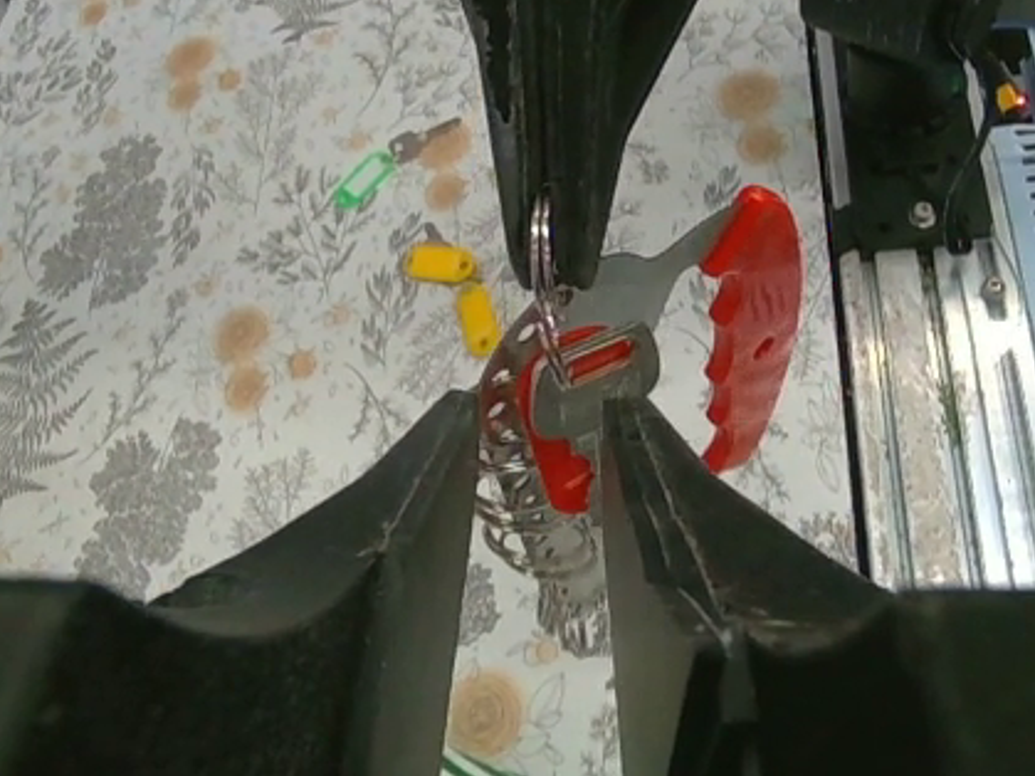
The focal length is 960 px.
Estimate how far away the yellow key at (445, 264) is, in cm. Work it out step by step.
Physical span: about 4.3 cm
Endpoints: (408, 264), (475, 264)
Span in the image = 475 - 408 = 67 px
Distance from the camera = focal length * physical span / span in the image = 960 * 4.3 / 67 = 61.6 cm
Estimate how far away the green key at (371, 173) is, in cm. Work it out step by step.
Physical span: about 5.1 cm
Endpoints: (339, 206), (392, 153)
Span in the image = sqrt((392 - 339)^2 + (206 - 153)^2) = 75 px
Distance from the camera = focal length * physical span / span in the image = 960 * 5.1 / 75 = 65.3 cm
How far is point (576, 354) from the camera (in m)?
0.166
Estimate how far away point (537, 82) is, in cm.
14.2
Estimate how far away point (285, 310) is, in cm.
61.7
